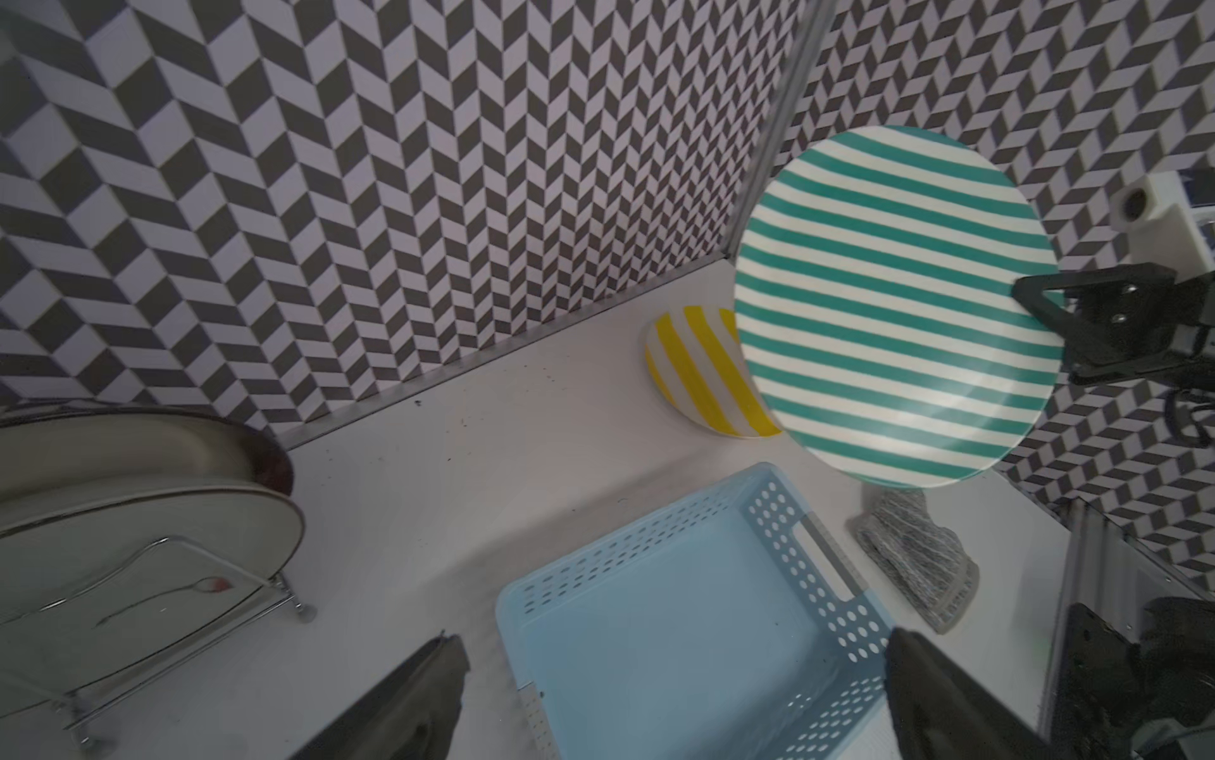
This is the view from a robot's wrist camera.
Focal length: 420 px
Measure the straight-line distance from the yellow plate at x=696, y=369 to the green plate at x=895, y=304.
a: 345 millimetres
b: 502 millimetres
a
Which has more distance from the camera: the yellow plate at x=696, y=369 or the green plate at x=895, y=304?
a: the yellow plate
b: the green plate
a
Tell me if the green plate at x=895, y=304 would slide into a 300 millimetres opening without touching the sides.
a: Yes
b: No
a
